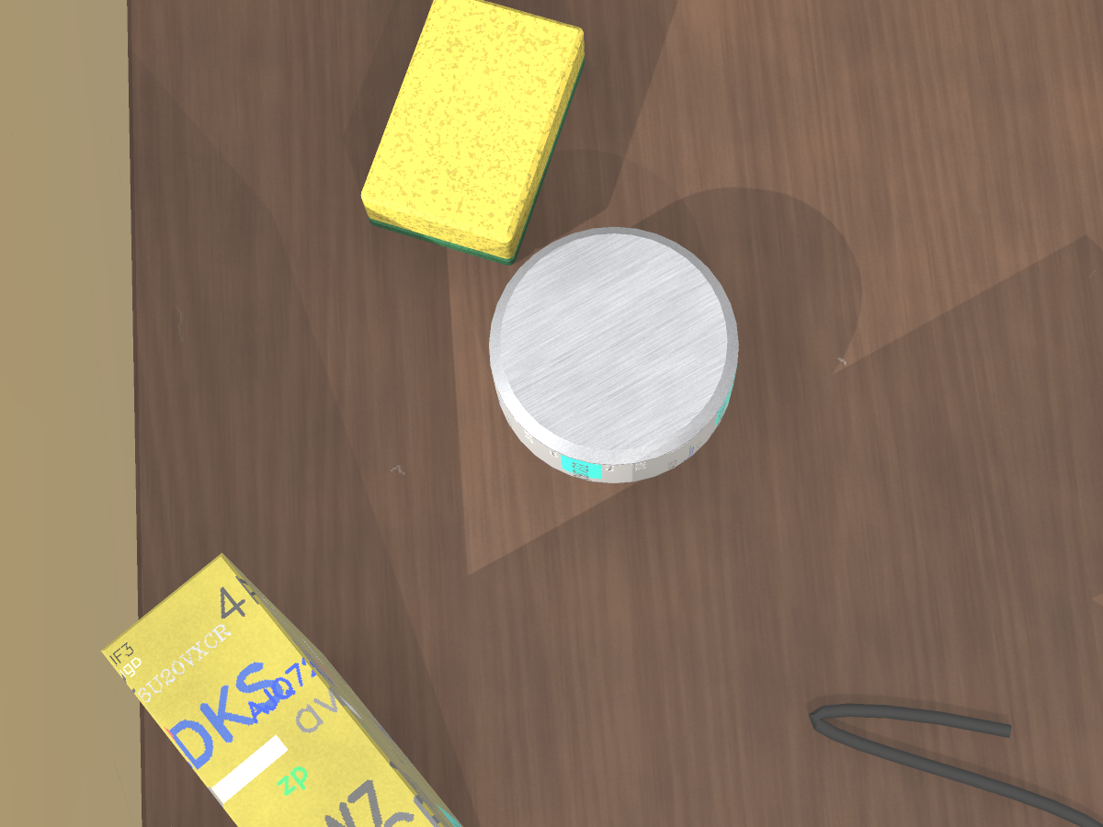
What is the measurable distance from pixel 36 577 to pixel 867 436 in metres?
0.436

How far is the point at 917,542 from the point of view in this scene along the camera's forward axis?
0.675 meters

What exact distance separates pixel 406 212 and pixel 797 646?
0.203m

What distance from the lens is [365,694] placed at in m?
0.667

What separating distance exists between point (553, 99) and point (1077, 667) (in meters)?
0.268

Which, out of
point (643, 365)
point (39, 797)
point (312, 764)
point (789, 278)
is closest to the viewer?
point (312, 764)

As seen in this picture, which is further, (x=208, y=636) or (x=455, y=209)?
(x=455, y=209)

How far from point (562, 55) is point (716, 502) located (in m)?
0.169

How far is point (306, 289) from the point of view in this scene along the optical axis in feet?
2.319

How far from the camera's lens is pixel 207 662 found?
491 mm

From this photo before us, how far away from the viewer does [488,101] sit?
695 mm

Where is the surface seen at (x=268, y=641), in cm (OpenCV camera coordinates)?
(-7.1, 5.8, 49.2)

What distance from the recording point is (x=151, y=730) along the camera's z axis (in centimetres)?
66.6

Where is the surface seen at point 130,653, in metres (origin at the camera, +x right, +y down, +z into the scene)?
(-0.106, 0.061, 0.493)

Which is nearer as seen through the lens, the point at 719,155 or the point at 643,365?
the point at 643,365

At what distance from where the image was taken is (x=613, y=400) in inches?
25.81

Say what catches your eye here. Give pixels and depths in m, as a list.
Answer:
- can (613, 354): 0.660 m

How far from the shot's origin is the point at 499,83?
697 millimetres
